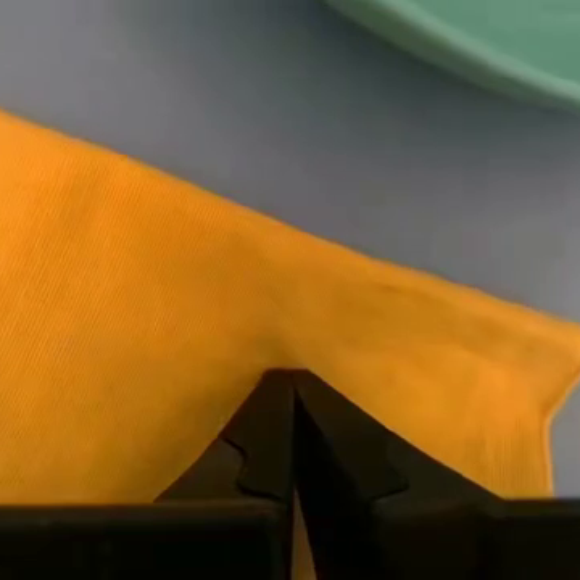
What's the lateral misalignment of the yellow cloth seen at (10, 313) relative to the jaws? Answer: left: 51 millimeters
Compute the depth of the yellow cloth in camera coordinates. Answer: ~96 millimeters
